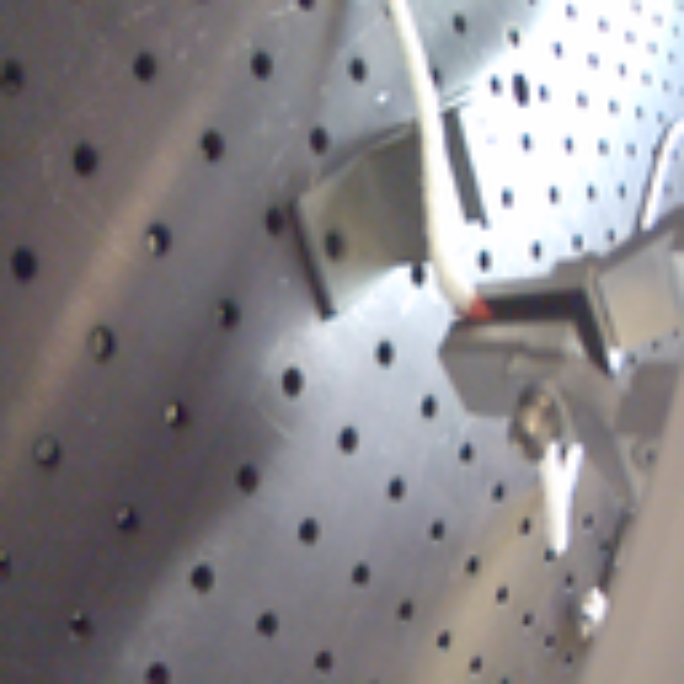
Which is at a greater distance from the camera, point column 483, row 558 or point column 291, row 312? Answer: Between point column 483, row 558 and point column 291, row 312, the more distant from the lens is point column 483, row 558.
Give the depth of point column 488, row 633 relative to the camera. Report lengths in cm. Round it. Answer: Seen from the camera, point column 488, row 633 lies at a depth of 22 cm.
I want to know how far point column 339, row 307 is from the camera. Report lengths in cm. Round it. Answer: The distance from the camera to point column 339, row 307 comes out to 17 cm.
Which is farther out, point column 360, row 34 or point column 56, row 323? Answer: Seen from the camera, of point column 360, row 34 and point column 56, row 323 the further one is point column 360, row 34.
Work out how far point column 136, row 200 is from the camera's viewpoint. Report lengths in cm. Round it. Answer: Point column 136, row 200 sits 13 cm from the camera.
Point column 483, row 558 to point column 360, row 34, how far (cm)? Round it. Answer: Between point column 483, row 558 and point column 360, row 34, the distance is 15 cm.
